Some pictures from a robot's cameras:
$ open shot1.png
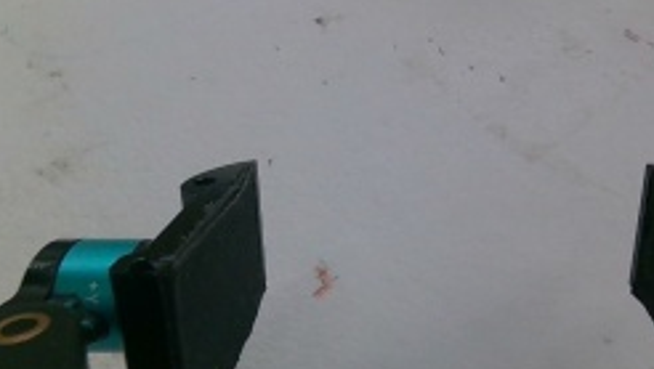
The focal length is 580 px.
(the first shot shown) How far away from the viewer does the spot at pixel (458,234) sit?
19.2 centimetres.
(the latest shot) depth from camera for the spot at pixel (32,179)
21.7 centimetres.
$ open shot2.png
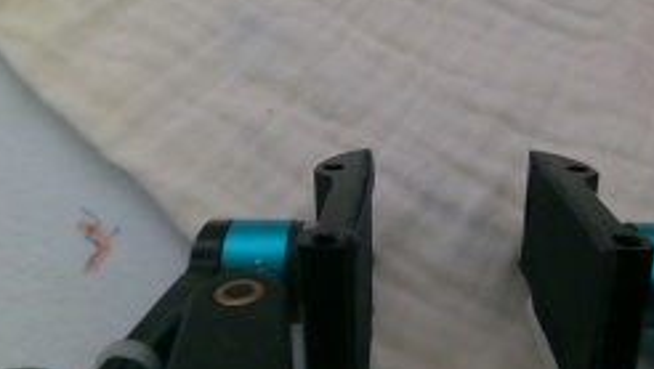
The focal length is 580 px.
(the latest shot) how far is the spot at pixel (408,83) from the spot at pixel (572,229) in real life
6.7 centimetres.
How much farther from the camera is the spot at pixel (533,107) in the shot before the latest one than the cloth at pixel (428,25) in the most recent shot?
9.1 centimetres.
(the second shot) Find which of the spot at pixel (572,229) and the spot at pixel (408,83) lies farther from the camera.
The spot at pixel (408,83).
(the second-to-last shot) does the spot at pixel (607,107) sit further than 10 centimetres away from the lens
Yes.
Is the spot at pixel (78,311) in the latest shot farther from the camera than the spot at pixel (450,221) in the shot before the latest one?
No.
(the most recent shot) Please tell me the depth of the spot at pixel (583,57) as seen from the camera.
13.2 centimetres.
